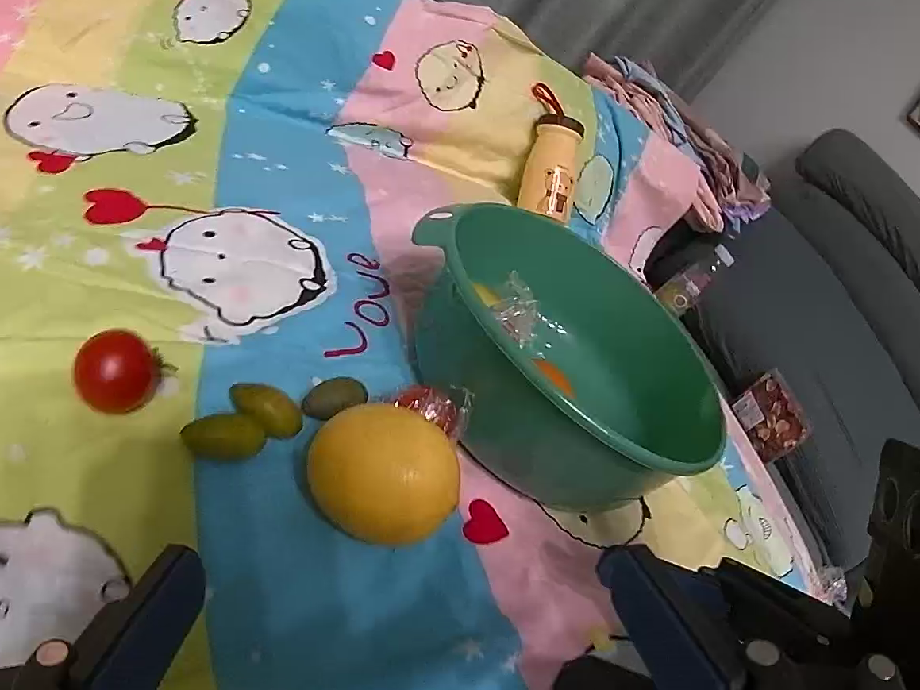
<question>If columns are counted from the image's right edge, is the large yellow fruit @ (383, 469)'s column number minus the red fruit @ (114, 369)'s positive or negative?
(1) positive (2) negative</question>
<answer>2</answer>
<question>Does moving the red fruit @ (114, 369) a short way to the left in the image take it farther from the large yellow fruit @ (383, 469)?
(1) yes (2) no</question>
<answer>1</answer>
